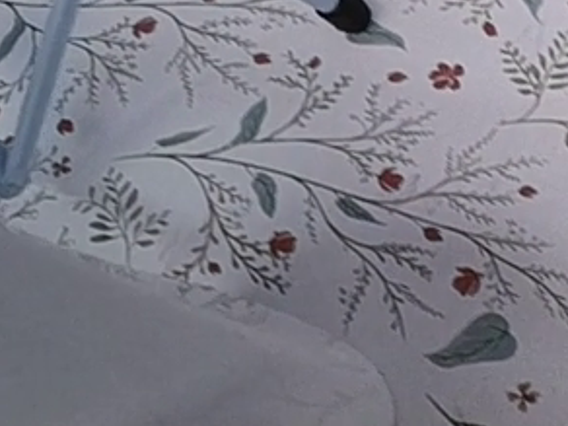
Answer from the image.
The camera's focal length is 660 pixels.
<question>camera to the spot at x=563, y=183 distance pls
Give it in inches. A rough figure will do.</question>
<answer>Around 10 in.</answer>
<question>How far does the camera sit from the metronome near x=71, y=411 in inches? A rough figure will do.</question>
<answer>It's 3 in away.</answer>
<question>how much farther is the spot at x=92, y=57 compared to the spot at x=498, y=253
Give it in inches. A rough figure will do.</question>
<answer>By about 4 in.</answer>
<question>how much deeper in the frame is the spot at x=139, y=100 than the spot at x=362, y=261
Give it in inches. A rough figure will do.</question>
<answer>Something like 3 in.</answer>
<question>More than 5 in between the camera and the spot at x=500, y=39? (Y/N)</question>
<answer>Y</answer>
